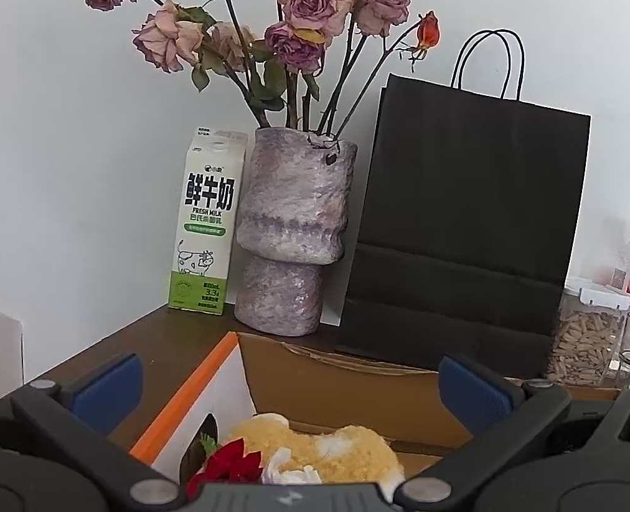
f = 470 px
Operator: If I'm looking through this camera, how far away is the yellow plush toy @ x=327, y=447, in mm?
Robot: 231
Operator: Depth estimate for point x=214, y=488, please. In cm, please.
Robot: 5.9
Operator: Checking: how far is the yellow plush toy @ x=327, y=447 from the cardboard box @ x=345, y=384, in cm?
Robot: 10.6
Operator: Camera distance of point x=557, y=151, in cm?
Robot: 47.2
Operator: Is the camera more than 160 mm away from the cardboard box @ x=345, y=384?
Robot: yes
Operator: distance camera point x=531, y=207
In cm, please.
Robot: 48.7
